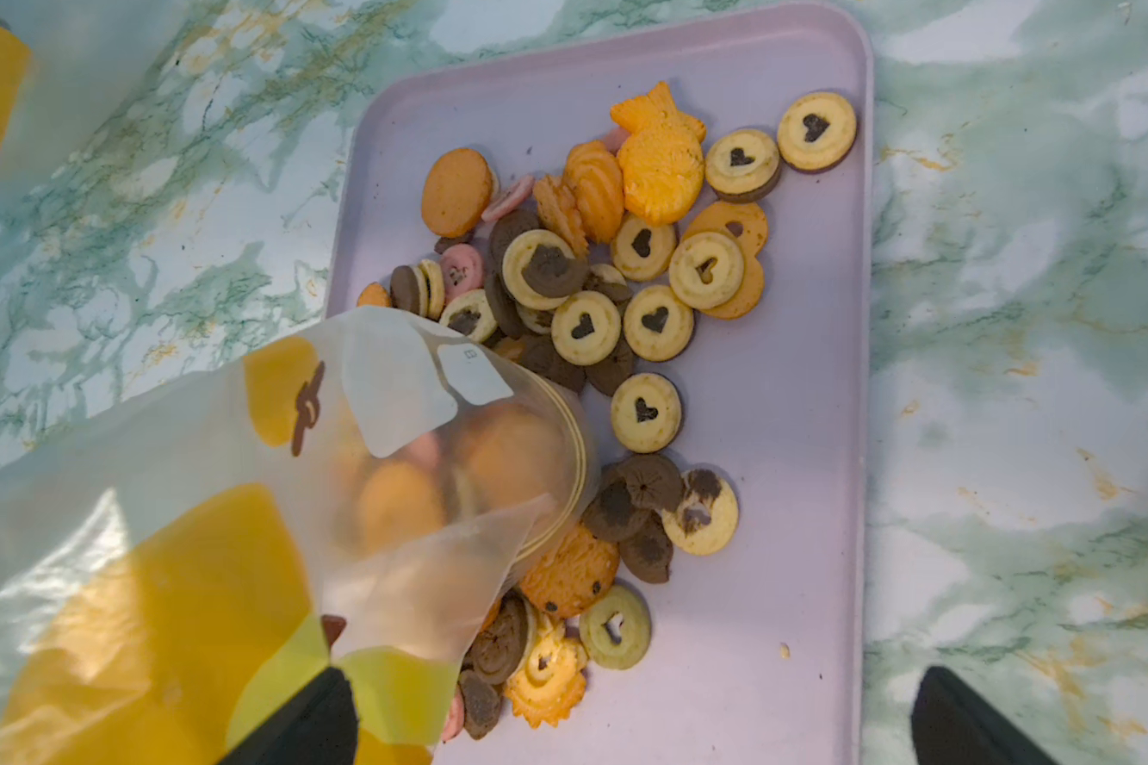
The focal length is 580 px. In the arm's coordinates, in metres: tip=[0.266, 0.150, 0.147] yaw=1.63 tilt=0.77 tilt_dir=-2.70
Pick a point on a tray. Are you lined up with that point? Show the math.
Tray: at (743, 760)
Going straight down, the gripper lands at: (739, 602)
Gap right in the image ≈ -0.001 m
Gap up in the image ≈ -0.050 m
Image right, in the arm's axes = (cos(yaw), sin(yaw)) = (cos(1.63), sin(1.63)) = (-0.059, 0.998)
Image up, in the arm's axes = (-sin(yaw), cos(yaw)) = (-0.998, -0.059)
Move = gap right × image right + gap up × image up = -0.001 × (-0.059, 0.998) + (-0.050) × (-0.998, -0.059) = (0.050, 0.002) m
Target = tip + move = (0.266, 0.150) + (0.050, 0.002) = (0.316, 0.152) m
Length of the move = √(0.050² + 0.002²) = 0.050 m
Lined up (within 0.02 m)? 0.050 ≥ 0.02, so no
